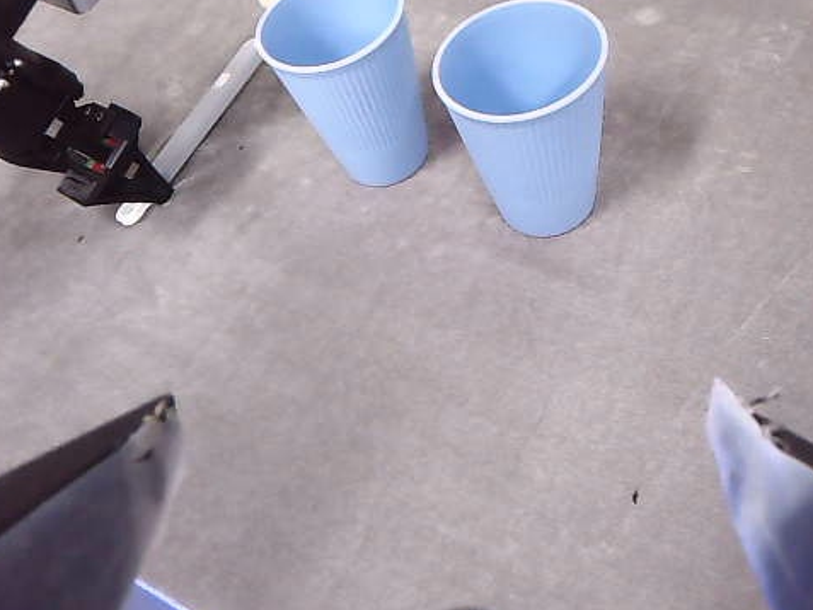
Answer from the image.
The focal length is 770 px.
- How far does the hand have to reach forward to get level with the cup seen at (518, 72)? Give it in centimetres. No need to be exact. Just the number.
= 30
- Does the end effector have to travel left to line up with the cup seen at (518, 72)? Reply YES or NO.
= NO
